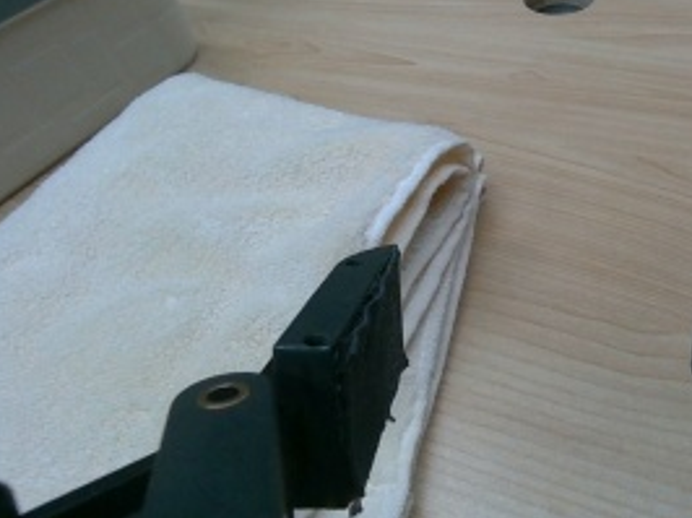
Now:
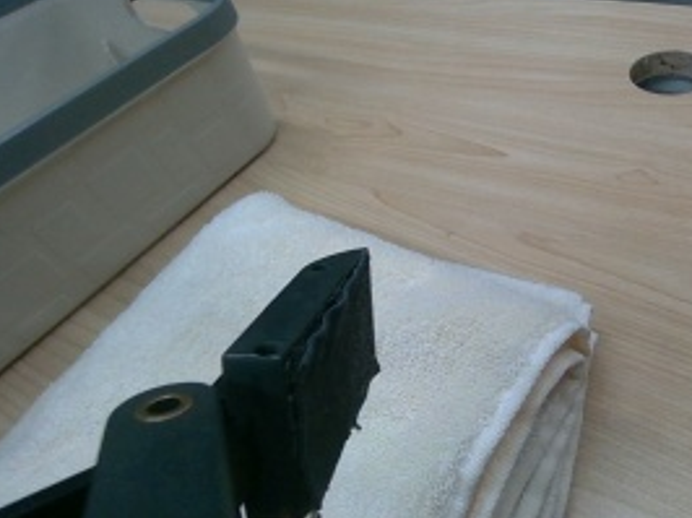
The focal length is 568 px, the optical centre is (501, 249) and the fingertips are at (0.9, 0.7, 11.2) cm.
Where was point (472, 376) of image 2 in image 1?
[376, 178]
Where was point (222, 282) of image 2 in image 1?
[156, 134]
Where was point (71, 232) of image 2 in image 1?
out of view
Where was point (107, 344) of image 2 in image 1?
[50, 188]
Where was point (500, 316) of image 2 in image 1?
[399, 133]
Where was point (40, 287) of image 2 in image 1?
out of view
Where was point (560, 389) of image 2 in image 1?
[448, 190]
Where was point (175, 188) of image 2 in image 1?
[100, 92]
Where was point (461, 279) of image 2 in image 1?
[369, 120]
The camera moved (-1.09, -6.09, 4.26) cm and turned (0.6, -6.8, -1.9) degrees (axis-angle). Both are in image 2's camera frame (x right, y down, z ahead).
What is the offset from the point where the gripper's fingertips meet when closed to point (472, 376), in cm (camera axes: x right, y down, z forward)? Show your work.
Match in image 1: (376, 178)
Lens distortion: small
Without the rotation = (376, 178) rotated by (-0.6, 6.8, 1.9) degrees = (448, 182)
Shift in y = 182 - 376 = -194 px
Pixels from centre = 182 - 249 = -67 px
Depth = (focal length * move down - pixels from centre * move ahead) / shift = (568 * (-6.09) - (-67) * 4.26) / (-194) = (-3459.12 - (-285.42)) / (-194) = -3173.7 / (-194) = 16.4 cm
Right of the camera = (x - centre x) * depth / focal length = (472 - 501) * 16.4 / 568 = -0.8 cm
Down from the camera = (y - centre y) * depth / focal length = (376 - 249) * 16.4 / 568 = 3.7 cm
Offset = (right, down, depth) - fingertips = (-0.8, 3.7, 16.4) - (0.9, 0.7, 11.2) = (-1.7, 3.0, 5.2) cm
Between the fingers? no
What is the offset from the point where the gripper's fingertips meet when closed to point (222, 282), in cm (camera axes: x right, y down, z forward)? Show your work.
Match in image 1: (156, 134)
Lens distortion: small
Without the rotation = (156, 134) rotated by (-0.6, 6.8, 1.9) degrees = (247, 137)
Shift in y = 137 - 282 = -145 px
Pixels from centre = 137 - 249 = -112 px
Depth = (focal length * move down - pixels from centre * move ahead) / shift = (568 * (-6.09) - (-112) * 4.26) / (-145) = (-3459.12 - (-477.12)) / (-145) = -2982 / (-145) = 20.6 cm
Right of the camera = (x - centre x) * depth / focal length = (222 - 501) * 20.6 / 568 = -10.1 cm
Down from the camera = (y - centre y) * depth / focal length = (282 - 249) * 20.6 / 568 = 1.2 cm
Offset = (right, down, depth) - fingertips = (-10.1, 1.2, 20.6) - (0.9, 0.7, 11.2) = (-11.0, 0.5, 9.4) cm
Between the fingers? no
